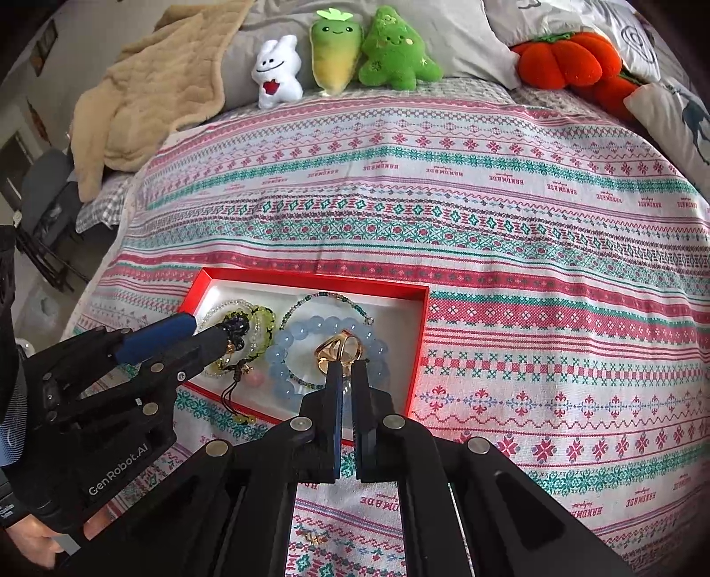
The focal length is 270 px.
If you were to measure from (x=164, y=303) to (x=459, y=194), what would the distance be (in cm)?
33.5

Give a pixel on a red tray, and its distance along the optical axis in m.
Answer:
(422,337), 0.135 m

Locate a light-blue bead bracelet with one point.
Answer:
(284,351)

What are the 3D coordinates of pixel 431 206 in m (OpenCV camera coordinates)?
(0.079, -0.088, 0.237)

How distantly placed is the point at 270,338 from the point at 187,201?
1.074 ft

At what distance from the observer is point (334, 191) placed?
0.909 ft

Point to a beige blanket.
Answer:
(155, 89)

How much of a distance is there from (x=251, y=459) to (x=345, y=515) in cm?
12.2

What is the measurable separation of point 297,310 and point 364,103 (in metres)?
0.338

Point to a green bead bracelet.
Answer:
[264,318]

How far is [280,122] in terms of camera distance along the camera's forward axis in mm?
359

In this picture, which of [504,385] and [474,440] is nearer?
[474,440]

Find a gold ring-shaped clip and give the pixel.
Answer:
(340, 351)

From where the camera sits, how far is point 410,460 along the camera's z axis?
61mm

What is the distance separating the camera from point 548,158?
226 millimetres

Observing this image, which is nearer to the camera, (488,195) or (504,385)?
(504,385)

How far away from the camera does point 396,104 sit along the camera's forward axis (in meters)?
0.304

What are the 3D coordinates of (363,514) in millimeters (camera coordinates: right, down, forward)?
(10, 138, 135)

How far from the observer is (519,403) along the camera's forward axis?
14.7cm

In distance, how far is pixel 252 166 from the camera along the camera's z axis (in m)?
0.355

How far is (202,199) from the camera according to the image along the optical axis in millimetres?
353

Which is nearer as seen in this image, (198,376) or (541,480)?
(541,480)
